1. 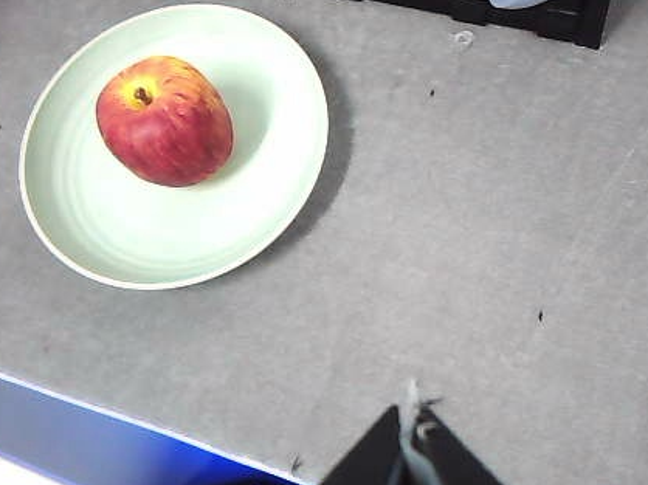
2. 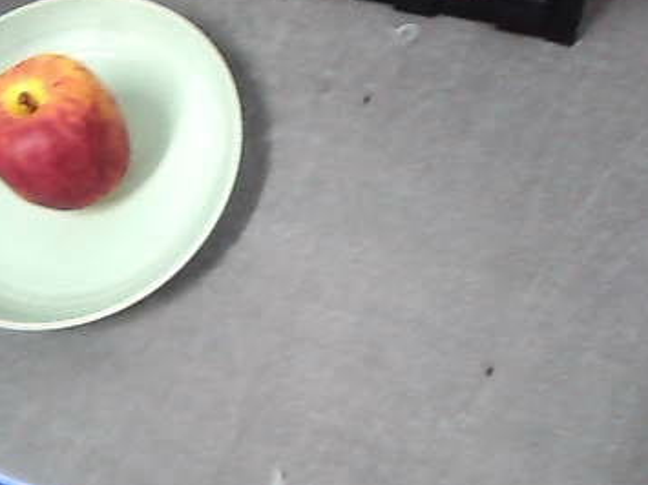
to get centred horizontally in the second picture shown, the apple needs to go right.
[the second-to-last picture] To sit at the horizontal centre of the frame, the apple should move right.
